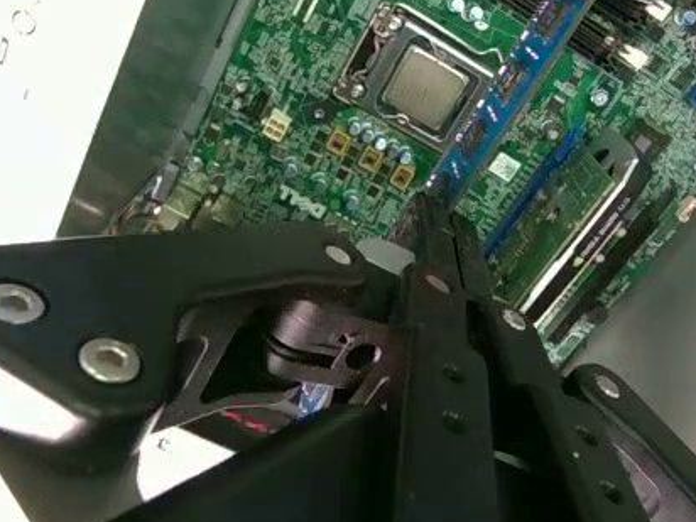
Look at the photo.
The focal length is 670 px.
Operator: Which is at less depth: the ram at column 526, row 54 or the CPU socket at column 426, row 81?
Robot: ram
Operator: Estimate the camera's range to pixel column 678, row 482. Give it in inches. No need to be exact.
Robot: 4
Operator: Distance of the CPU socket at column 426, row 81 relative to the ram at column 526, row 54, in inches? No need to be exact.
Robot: 6
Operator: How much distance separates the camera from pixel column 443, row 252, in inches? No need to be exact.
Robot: 6
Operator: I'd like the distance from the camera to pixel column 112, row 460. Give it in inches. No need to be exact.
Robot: 3
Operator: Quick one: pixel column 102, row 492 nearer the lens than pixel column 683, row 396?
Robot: yes
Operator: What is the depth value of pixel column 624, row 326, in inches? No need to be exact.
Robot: 14
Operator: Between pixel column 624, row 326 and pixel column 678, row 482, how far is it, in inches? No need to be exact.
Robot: 11
